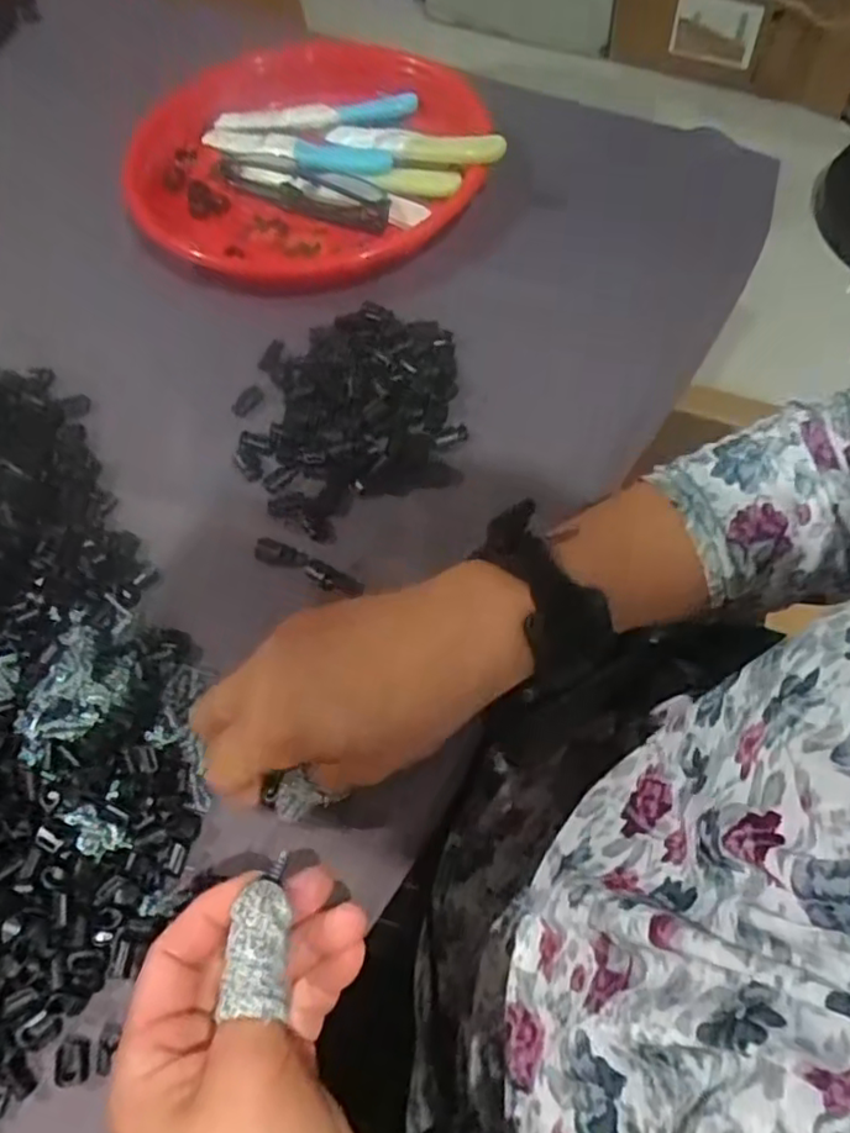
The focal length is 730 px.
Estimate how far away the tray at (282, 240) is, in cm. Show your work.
Edges: (125, 203), (493, 128)
Physical span ≈ 28.5 cm
Span in pixels = √((493 - 125)² + (203 - 128)²) = 376 px
Depth = focal length × physical span / span in pixels = 730 × 28.5 / 376 = 55.3 cm
